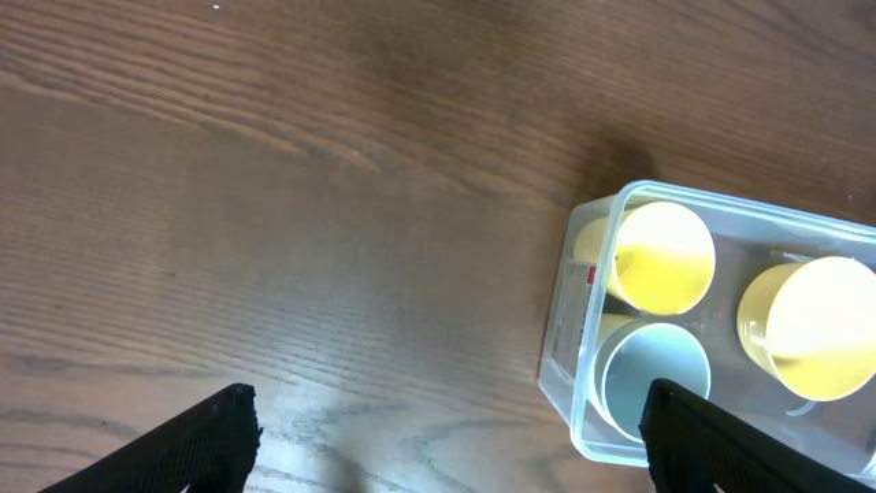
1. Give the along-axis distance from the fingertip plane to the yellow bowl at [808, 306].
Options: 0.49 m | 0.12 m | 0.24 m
0.24 m
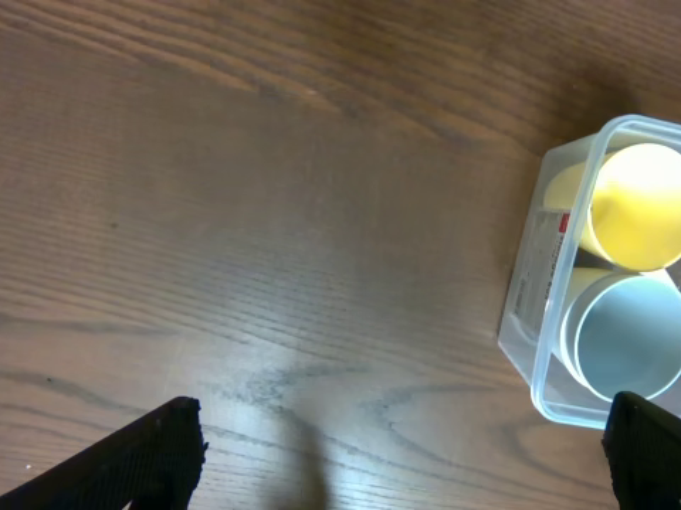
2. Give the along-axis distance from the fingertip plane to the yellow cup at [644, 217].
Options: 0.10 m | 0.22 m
0.22 m
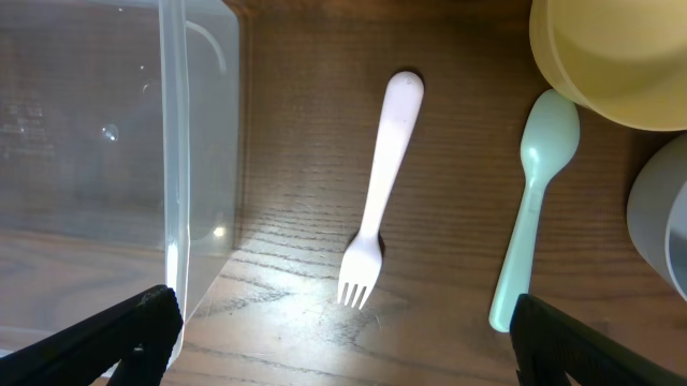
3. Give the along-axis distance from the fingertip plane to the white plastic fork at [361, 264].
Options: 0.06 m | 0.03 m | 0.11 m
0.11 m
